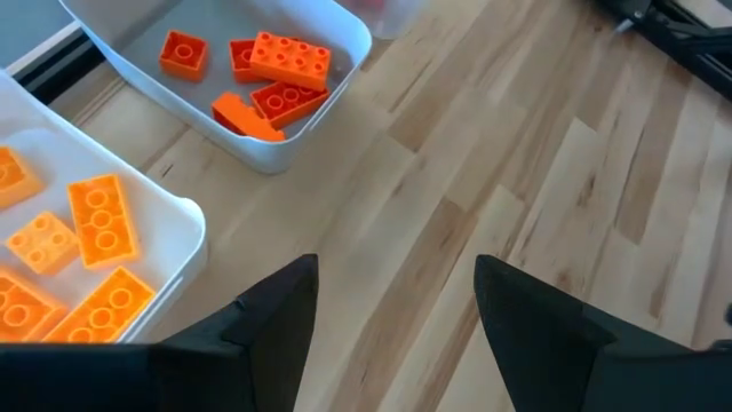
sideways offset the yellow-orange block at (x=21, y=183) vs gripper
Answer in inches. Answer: 10.2in left.
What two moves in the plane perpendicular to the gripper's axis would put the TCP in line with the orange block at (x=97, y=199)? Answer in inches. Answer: 8.3in left; 1.2in down.
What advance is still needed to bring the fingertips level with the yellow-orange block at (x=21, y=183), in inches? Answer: 6.1in.
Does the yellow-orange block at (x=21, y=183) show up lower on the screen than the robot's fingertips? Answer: No.
